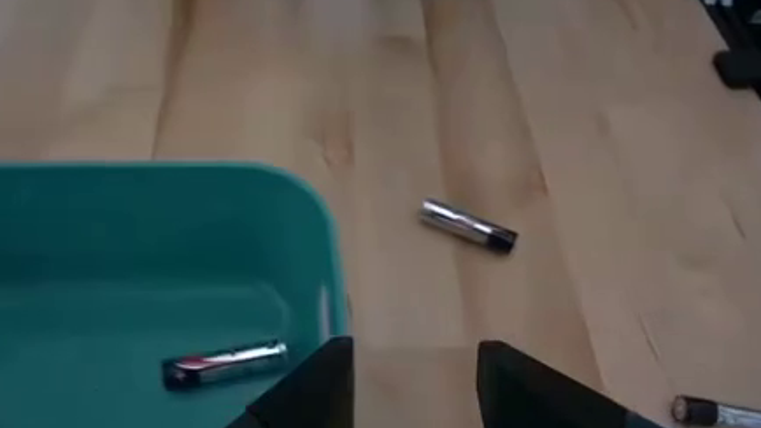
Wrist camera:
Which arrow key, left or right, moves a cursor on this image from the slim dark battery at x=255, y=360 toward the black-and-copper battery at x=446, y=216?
right
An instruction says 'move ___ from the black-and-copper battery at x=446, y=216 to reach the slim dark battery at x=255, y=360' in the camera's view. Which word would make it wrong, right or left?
right
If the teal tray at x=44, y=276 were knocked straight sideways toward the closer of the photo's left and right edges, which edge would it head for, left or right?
left
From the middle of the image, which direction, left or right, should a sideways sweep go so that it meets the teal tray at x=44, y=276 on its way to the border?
left
